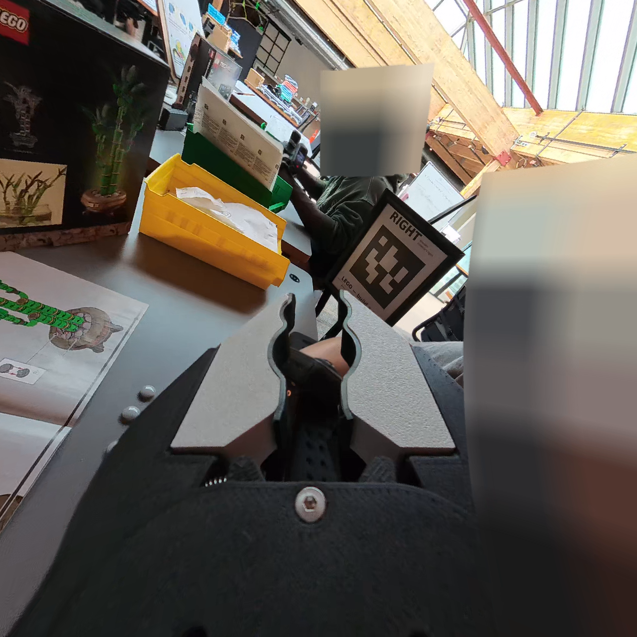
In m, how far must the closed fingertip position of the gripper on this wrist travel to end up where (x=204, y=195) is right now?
0.53

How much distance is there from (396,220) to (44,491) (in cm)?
69.8

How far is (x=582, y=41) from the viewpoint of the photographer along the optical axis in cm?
441.0

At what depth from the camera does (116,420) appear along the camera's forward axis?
0.28 meters

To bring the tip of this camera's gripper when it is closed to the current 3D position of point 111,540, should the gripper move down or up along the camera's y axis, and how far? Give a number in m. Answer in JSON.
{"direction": "down", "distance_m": 0.055}

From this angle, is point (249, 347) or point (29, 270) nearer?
point (249, 347)

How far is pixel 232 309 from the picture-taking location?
1.683ft

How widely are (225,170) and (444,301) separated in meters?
4.79

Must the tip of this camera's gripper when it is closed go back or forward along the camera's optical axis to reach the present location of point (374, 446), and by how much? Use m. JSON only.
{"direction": "back", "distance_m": 0.086}

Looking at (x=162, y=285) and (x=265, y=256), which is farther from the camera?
(x=265, y=256)

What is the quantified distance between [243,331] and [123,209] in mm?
471

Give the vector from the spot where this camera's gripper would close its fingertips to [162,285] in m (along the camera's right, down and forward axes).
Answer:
(-0.261, -0.042, 0.296)

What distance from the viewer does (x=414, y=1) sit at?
448.0cm

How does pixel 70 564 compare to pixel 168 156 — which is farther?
pixel 168 156

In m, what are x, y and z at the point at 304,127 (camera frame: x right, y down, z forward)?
(-0.176, -2.438, 3.412)

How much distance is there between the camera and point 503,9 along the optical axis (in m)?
4.68

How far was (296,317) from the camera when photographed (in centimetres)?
62.9

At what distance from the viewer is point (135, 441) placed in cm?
6.5

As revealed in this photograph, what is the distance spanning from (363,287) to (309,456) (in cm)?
47.1

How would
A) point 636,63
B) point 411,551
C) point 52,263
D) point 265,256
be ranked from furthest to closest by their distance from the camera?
point 636,63
point 265,256
point 52,263
point 411,551

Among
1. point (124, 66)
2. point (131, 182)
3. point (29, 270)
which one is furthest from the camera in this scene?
point (131, 182)

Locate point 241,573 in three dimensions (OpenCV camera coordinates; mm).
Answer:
(-12, 40, 42)

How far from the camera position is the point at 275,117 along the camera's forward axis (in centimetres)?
186.6

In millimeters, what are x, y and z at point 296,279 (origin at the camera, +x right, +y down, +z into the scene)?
(-61, -111, 755)

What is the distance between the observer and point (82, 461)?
247 millimetres

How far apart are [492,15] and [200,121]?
23.881ft

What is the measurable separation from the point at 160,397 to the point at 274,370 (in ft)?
0.11
